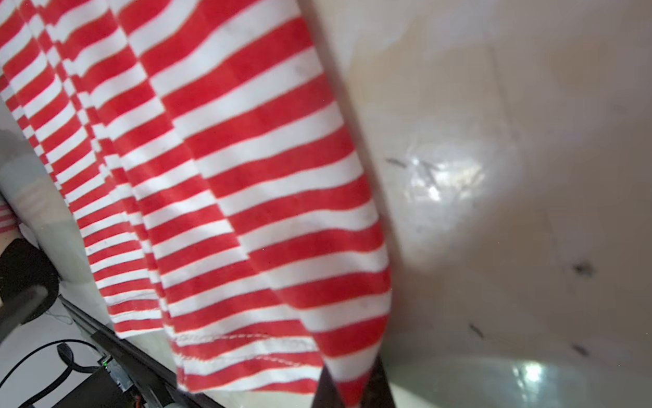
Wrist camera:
pixel [560, 361] z-depth (centimetres): 6.1
estimated depth of pixel [528, 365] (centimetres): 6.6
pixel [454, 277] to pixel [123, 287] dist (centimetres): 16.8
